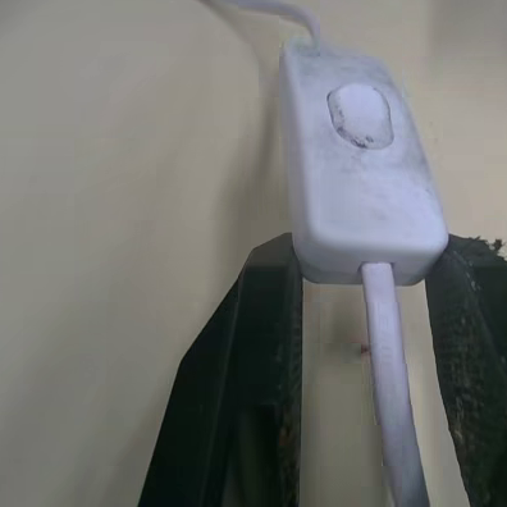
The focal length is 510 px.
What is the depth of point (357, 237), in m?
0.085
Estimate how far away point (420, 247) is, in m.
0.088
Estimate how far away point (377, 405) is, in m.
0.079
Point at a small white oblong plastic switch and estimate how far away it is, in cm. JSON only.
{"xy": [364, 202], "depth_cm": 9.0}
